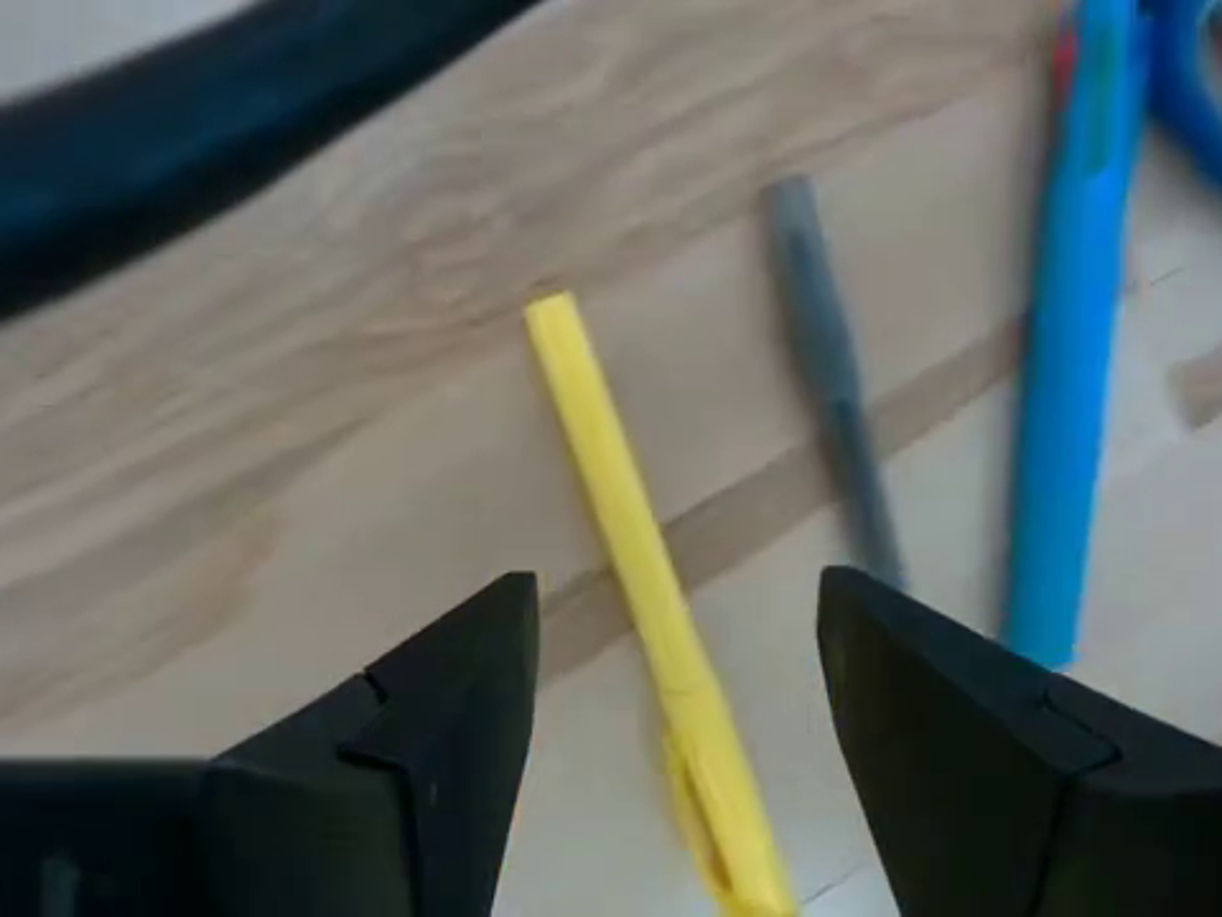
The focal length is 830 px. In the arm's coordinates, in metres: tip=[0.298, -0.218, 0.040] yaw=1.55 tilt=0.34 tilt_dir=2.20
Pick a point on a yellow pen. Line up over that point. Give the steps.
Yellow pen: at (627, 548)
Where the gripper would land: (602, 538)
Offset right in the image ≈ 0.005 m
Offset up in the image ≈ -0.002 m
Image right, in the arm's axes = (cos(yaw), sin(yaw)) = (cos(1.55), sin(1.55)) = (0.021, 1.000)
Image up, in the arm's axes = (-sin(yaw), cos(yaw)) = (-1.000, 0.021)
Move = offset right × image right + offset up × image up = 0.005 × (0.021, 1.000) + (-0.002) × (-1.000, 0.021) = (0.002, 0.005) m
Goal = tip + move = (0.298, -0.218) + (0.002, 0.005) = (0.300, -0.213) m
Length of the move = √(0.002² + 0.005²) = 0.005 m
Lined up to begin with (within 0.02 m)? 0.005 < 0.02, so yes
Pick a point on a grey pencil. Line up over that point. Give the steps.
Grey pencil: at (826, 408)
Where the gripper would land: (602, 538)
Offset right in the image ≈ 0.047 m
Offset up in the image ≈ 0.023 m
Image right, in the arm's axes = (cos(yaw), sin(yaw)) = (cos(1.55), sin(1.55)) = (0.021, 1.000)
Image up, in the arm's axes = (-sin(yaw), cos(yaw)) = (-1.000, 0.021)
Move = offset right × image right + offset up × image up = 0.047 × (0.021, 1.000) + 0.023 × (-1.000, 0.021) = (-0.022, 0.047) m
Goal = tip + move = (0.298, -0.218) + (-0.022, 0.047) = (0.276, -0.171) m
Length of the move = √((-0.022)² + 0.047²) = 0.052 m
Lined up to begin with (within 0.02 m)? 0.052 ≥ 0.02, so no
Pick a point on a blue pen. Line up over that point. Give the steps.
Blue pen: at (1062, 332)
Where the gripper would land: (602, 538)
Offset right in the image ≈ 0.090 m
Offset up in the image ≈ 0.038 m
Image right, in the arm's axes = (cos(yaw), sin(yaw)) = (cos(1.55), sin(1.55)) = (0.021, 1.000)
Image up, in the arm's axes = (-sin(yaw), cos(yaw)) = (-1.000, 0.021)
Move = offset right × image right + offset up × image up = 0.090 × (0.021, 1.000) + 0.038 × (-1.000, 0.021) = (-0.036, 0.091) m
Goal = tip + move = (0.298, -0.218) + (-0.036, 0.091) = (0.262, -0.127) m
Length of the move = √((-0.036)² + 0.091²) = 0.098 m
Lined up to begin with (within 0.02 m)? 0.098 ≥ 0.02, so no
